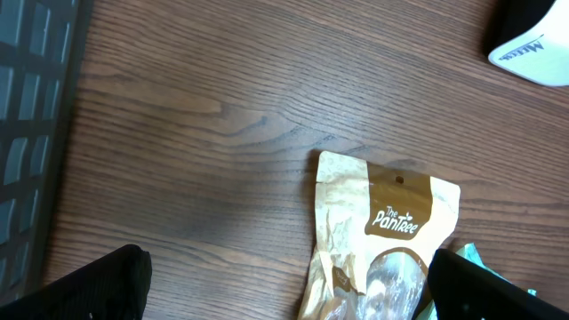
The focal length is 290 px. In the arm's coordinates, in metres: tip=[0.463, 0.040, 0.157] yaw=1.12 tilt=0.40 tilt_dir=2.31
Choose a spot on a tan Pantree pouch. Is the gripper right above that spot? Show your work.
Tan Pantree pouch: pixel (388, 209)
Going straight down, the gripper lands at: (256, 182)
Gap right in the picture ~ 0.105 m
Gap up in the picture ~ -0.017 m
Picture right, in the arm's axes = (cos(yaw), sin(yaw)) = (cos(1.12), sin(1.12)) = (0.436, 0.900)
Picture up, in the arm's axes = (-sin(yaw), cos(yaw)) = (-0.900, 0.436)
Move = gap right * picture right + gap up * picture up = 0.105 * (0.436, 0.900) + (-0.017) * (-0.900, 0.436) = (0.061, 0.087) m
Goal = tip + move = (0.463, 0.040) + (0.061, 0.087) = (0.524, 0.127) m
Length of the move = sqrt(0.061**2 + 0.087**2) = 0.106 m
Lined up (within 0.02 m)? 0.106 >= 0.02, so no
